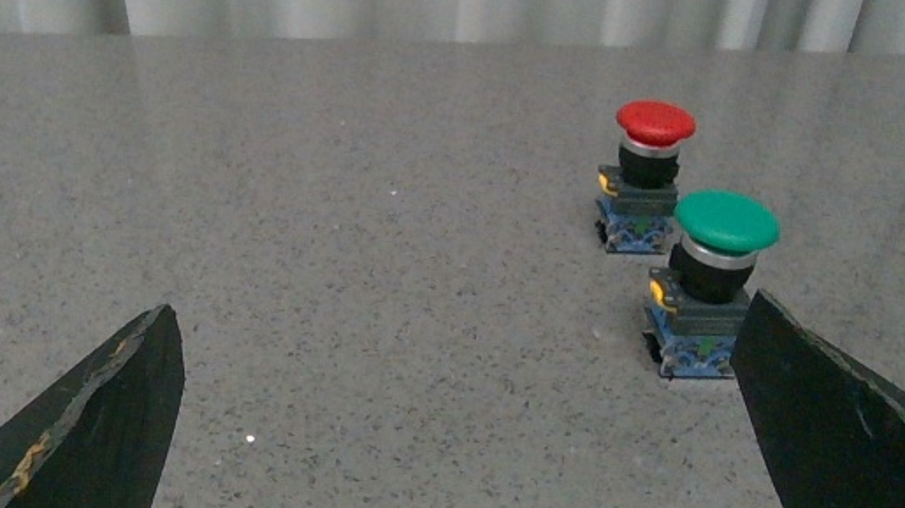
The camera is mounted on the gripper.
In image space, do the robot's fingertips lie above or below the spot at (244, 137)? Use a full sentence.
In the photo, the robot's fingertips are below the spot at (244, 137).

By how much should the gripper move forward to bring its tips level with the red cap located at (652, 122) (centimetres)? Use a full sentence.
Only counting the approach direction, the red cap located at (652, 122) is forward of the fingertip plane by 23.3 centimetres.

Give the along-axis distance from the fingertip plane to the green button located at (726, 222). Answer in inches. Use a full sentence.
The approach depth from the fingertips to the green button located at (726, 222) is about 5.6 inches.

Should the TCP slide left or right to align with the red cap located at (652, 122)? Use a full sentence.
Relative to the end effector, the red cap located at (652, 122) falls on the right.

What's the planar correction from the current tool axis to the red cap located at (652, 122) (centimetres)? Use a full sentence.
To line the gripper up with the red cap located at (652, 122) in its own frame, it should move 12.3 centimetres right and 8.3 centimetres down.

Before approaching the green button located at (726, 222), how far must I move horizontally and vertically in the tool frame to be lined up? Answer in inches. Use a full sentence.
The alignment correction needed for the green button located at (726, 222) in the gripper's own frame is 4.7 inches right and 3.2 inches down.

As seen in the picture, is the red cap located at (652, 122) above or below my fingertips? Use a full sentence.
In the picture, the red cap located at (652, 122) is above the fingertips.

